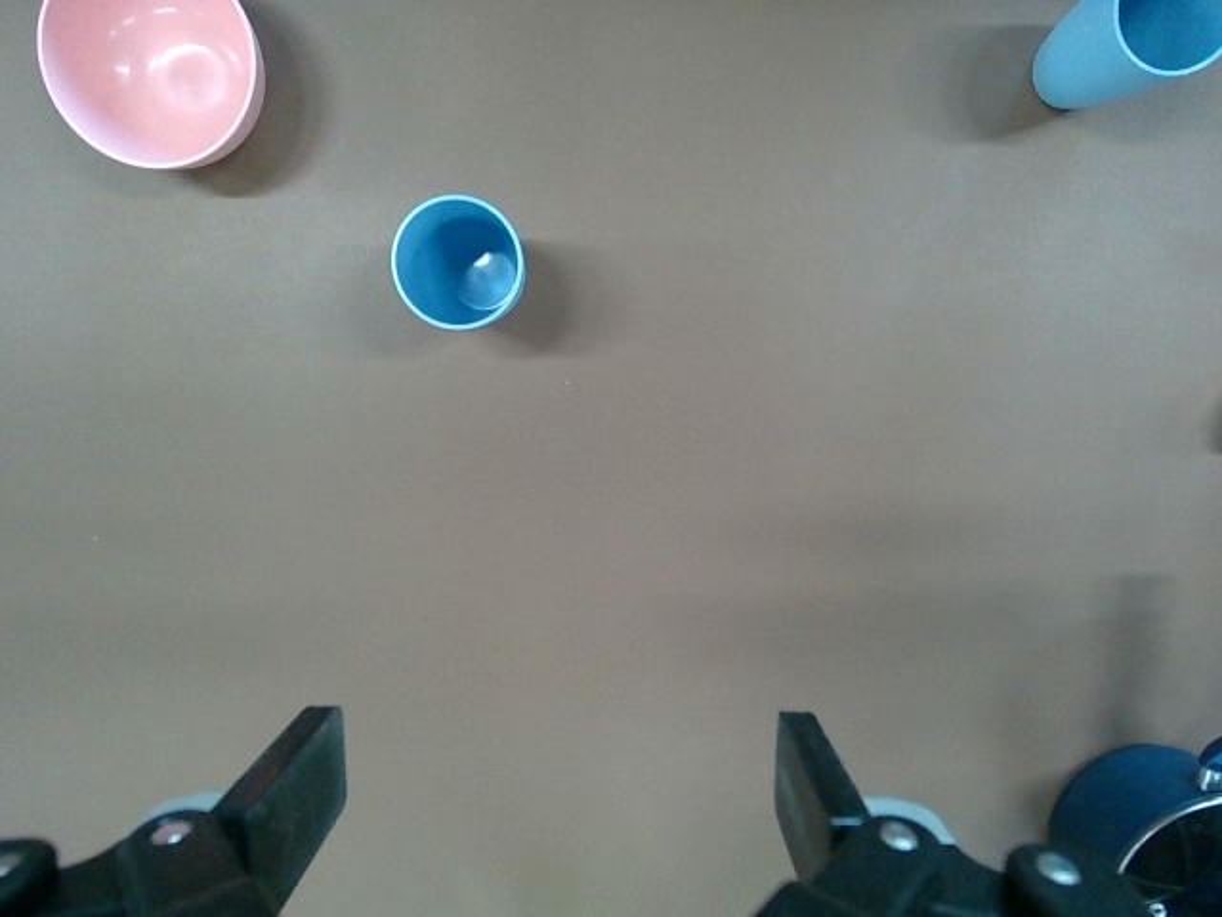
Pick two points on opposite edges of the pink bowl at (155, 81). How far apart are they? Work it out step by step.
True size: about 13.6 cm
Edges: (46, 85), (262, 85)
Size in pixels = 262 - 46 = 216 px
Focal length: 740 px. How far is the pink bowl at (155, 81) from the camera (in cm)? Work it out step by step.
Depth = focal length * true size / size in pixels = 740 * 13.6 / 216 = 46.6 cm
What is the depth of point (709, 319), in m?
0.550
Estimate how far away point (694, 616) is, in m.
0.588
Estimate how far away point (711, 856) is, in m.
0.624
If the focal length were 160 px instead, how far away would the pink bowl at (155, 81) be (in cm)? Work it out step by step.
Depth = focal length * true size / size in pixels = 160 * 13.6 / 216 = 10.1 cm
